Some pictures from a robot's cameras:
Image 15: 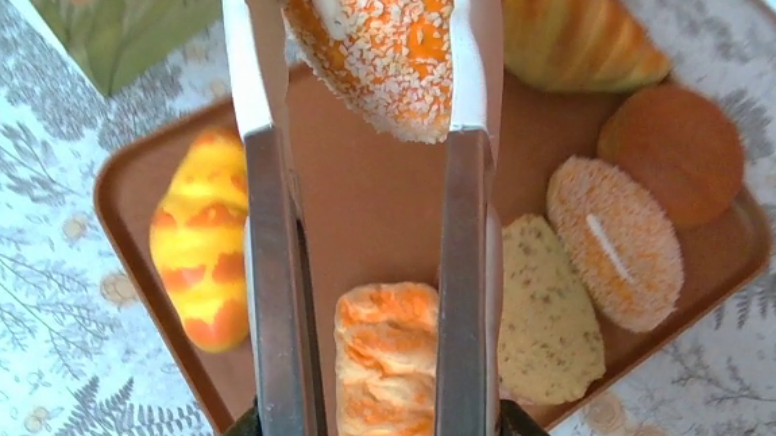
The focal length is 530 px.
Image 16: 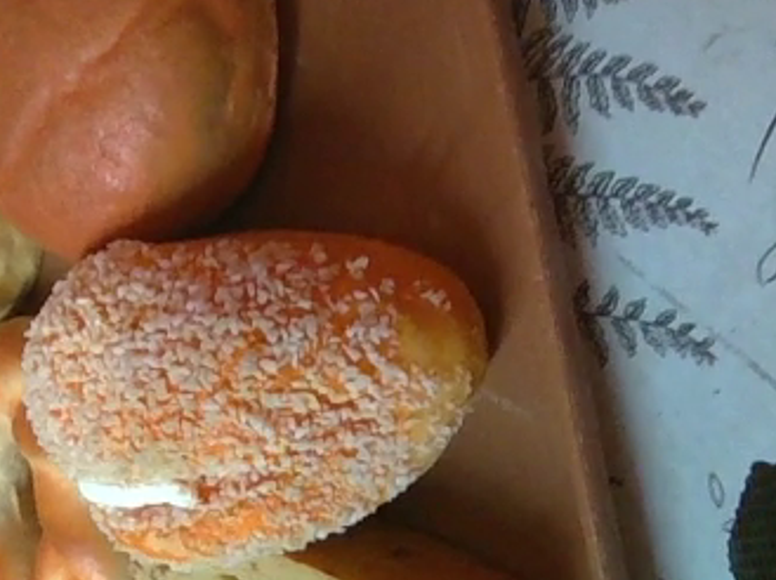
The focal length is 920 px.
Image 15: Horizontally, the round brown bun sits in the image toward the right.
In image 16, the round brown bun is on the left.
